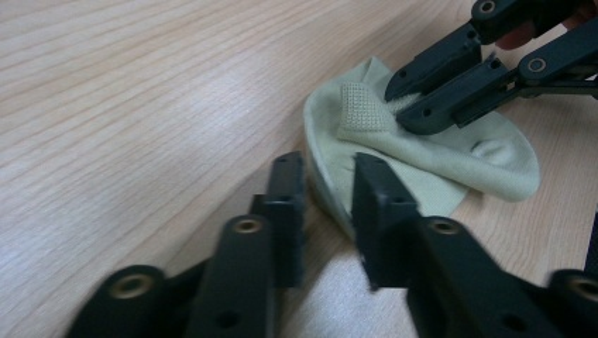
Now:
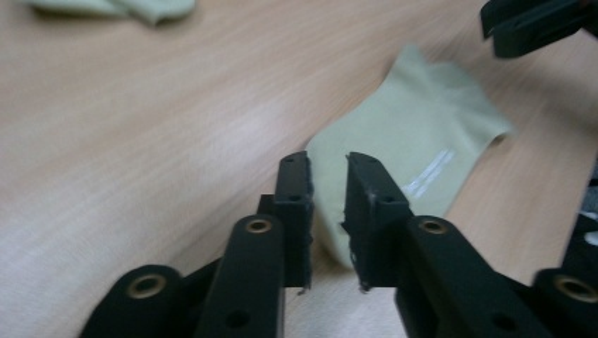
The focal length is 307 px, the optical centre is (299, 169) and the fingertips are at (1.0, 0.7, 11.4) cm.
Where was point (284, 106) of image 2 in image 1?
[266, 57]
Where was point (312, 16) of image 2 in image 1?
out of view
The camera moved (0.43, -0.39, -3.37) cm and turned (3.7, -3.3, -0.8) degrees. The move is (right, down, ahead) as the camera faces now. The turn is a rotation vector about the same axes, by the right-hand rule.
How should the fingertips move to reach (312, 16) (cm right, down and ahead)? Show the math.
Same point in image 1: out of view, so can't triangulate
Estimated depth: about 23.2 cm
Right of the camera = (x - centre x) * depth / focal length = (312 - 299) * 23.2 / 307 = 1.0 cm
Down from the camera = (y - centre y) * depth / focal length = (16 - 169) * 23.2 / 307 = -11.6 cm
From the fingertips = (right, down, depth) - fingertips = (1.0, -11.6, 23.2) - (1.0, 0.7, 11.4) = (0.0, -12.3, 11.8) cm
Is that point where the fingertips would close? no
